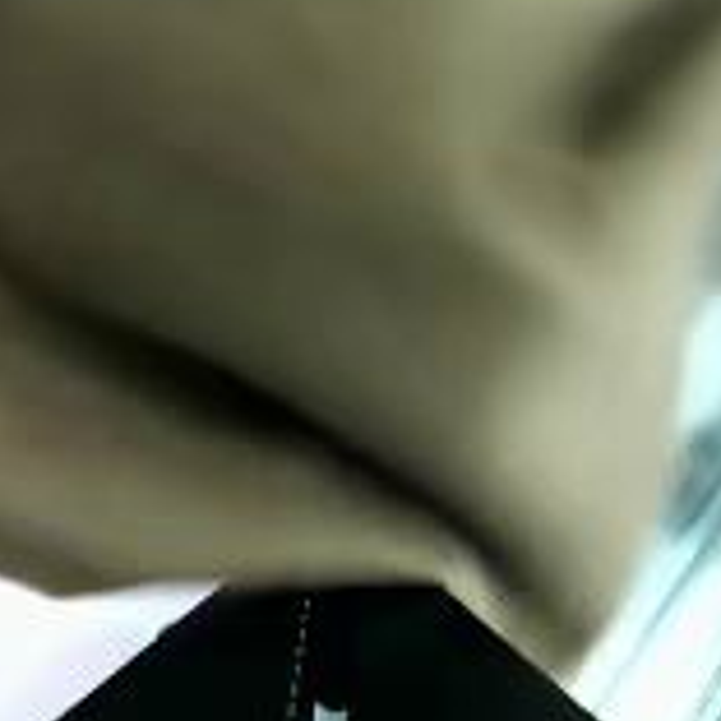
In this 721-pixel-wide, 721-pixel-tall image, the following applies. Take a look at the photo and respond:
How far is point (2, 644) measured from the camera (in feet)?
0.771

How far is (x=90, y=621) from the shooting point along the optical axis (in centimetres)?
24.4

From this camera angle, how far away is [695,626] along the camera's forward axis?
0.480 metres

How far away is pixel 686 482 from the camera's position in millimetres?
432

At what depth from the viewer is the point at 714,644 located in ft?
1.668

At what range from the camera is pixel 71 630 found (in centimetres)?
24.1
